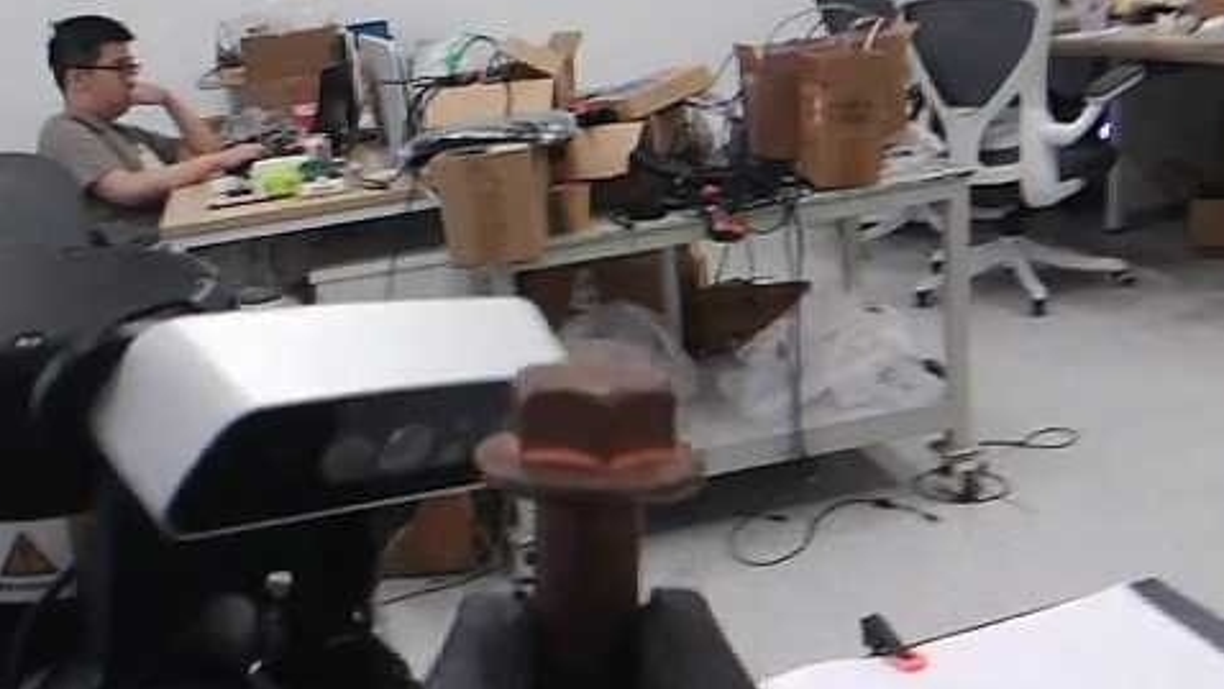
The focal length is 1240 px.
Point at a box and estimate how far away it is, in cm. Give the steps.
Position in the image: (492, 190)
Endpoints: (489, 150), (503, 262)
Apparent span = √((503 - 489)² + (262 - 150)²) = 113 px
Physical span ≈ 20.0 cm
Distance = focal length × physical span / apparent span = 1240 × 20.0 / 113 = 219.5 cm
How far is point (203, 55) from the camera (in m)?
3.873
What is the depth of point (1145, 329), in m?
3.467
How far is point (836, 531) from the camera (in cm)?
257.0
